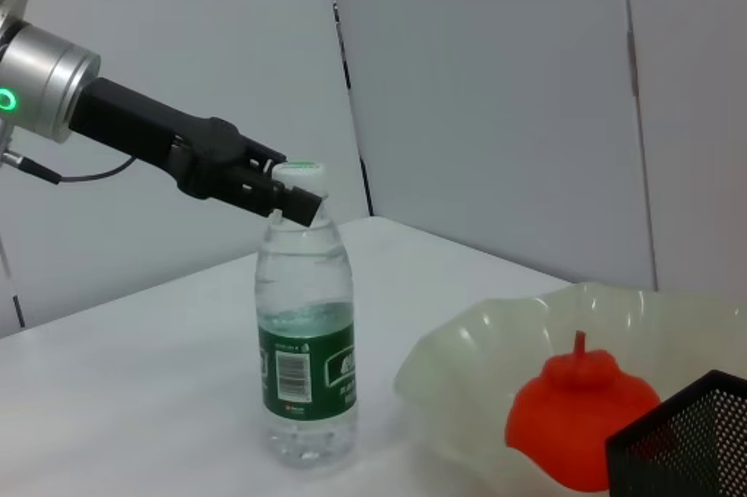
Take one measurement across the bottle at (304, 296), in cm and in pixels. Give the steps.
Real size ≈ 18.8 cm
Opposite edges: (300, 162), (309, 465)
Apparent size = √((309 - 300)² + (465 - 162)²) = 303 px
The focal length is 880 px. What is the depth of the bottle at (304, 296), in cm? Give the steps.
Depth = focal length × real size / apparent size = 880 × 18.8 / 303 = 54.6 cm
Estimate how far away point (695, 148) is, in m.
0.606
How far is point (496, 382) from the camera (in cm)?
57.3
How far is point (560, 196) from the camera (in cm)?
74.1
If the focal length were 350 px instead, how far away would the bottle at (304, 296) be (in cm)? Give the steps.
Depth = focal length × real size / apparent size = 350 × 18.8 / 303 = 21.7 cm
